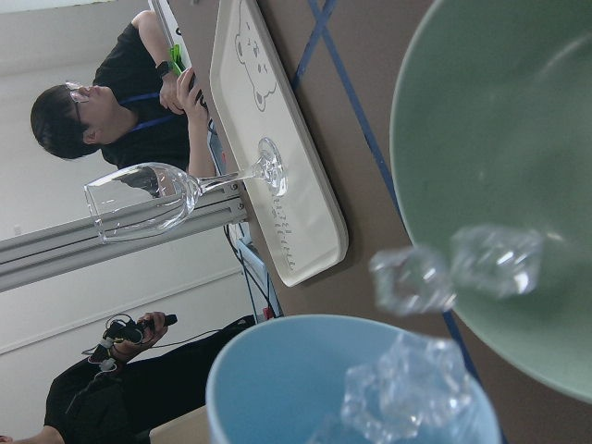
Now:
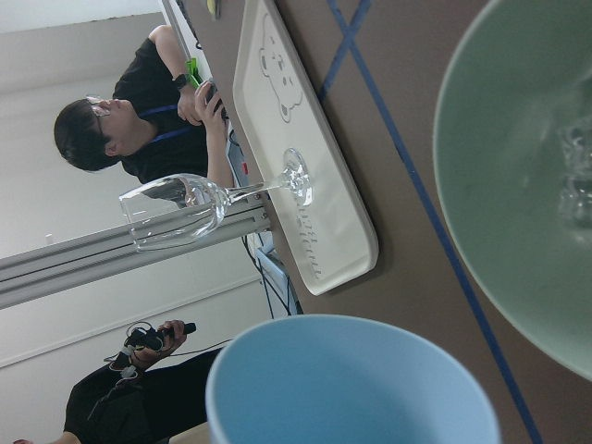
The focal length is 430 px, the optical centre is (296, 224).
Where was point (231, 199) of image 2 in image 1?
[203, 189]
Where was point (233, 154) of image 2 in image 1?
[214, 144]
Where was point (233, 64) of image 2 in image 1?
[210, 50]
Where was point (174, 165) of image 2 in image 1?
[155, 154]
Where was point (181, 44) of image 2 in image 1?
[165, 30]
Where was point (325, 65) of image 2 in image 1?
[298, 51]
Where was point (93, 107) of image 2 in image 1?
[72, 93]
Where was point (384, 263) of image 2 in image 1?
[354, 254]
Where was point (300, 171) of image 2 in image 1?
[274, 161]
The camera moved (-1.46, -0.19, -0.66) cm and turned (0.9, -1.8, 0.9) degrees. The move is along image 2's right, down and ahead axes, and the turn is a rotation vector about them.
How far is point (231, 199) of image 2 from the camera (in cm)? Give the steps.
Same point in image 1: (203, 189)
Lens distortion: small
Corrected for the turn = (203, 189) rotated by (-0.9, 1.8, -0.9) degrees = (217, 197)
Disparity in x = 217 − 231 = -14 px
Pixels from centre = 217 − 296 = -79 px
Depth = (focal length × move right − pixels from centre × move ahead) ÷ disparity = (430 × (-1.46) − (-79) × (-0.66)) ÷ (-14) = (-627.8 − 52.14) ÷ (-14) = -679.94 ÷ (-14) = 48.6 cm
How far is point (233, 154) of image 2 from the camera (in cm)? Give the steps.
Same point in image 1: (214, 144)
Lens distortion: small
Corrected for the turn = (214, 144) rotated by (-0.9, 1.8, -0.9) degrees = (227, 153)
Disparity in x = 227 − 233 = -6 px, too small to triangulate
Depth ≈ 108.1 cm
